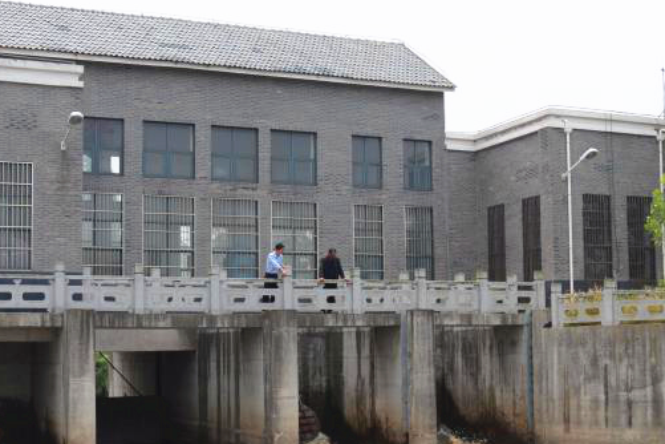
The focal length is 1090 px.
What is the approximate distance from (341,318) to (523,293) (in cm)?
579

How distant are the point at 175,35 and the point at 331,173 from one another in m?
6.93

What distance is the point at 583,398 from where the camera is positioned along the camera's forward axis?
27.7 meters

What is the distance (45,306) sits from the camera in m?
25.4

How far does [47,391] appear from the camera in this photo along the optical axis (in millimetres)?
27630

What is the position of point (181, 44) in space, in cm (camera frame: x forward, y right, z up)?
(3640, -492, 578)

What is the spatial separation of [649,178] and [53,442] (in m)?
22.2

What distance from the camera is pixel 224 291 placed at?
26.8 meters

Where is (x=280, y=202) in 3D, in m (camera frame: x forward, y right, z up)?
(36.09, -1.69, 0.63)

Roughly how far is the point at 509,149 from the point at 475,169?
2.13 m

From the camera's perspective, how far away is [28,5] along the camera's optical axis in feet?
121

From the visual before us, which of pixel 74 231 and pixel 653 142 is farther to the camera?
pixel 653 142

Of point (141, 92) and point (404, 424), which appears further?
point (141, 92)

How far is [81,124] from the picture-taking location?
3064 centimetres

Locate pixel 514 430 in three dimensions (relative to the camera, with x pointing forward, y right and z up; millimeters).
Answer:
(29660, 5014, -5735)

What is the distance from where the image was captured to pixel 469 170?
134 ft

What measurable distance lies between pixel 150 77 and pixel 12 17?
4.70 metres

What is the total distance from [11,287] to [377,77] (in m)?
16.5

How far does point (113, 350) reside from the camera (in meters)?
32.9

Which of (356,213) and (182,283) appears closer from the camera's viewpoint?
(182,283)

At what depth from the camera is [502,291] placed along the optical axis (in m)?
30.2
